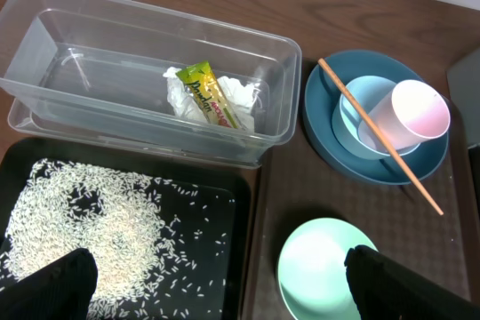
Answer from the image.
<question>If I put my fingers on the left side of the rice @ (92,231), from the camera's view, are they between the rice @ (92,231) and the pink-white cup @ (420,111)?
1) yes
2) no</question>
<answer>2</answer>
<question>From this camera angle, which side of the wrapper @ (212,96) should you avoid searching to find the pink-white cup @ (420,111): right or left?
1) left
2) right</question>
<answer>1</answer>
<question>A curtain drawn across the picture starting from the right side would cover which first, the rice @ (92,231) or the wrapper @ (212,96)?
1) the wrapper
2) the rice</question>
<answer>1</answer>
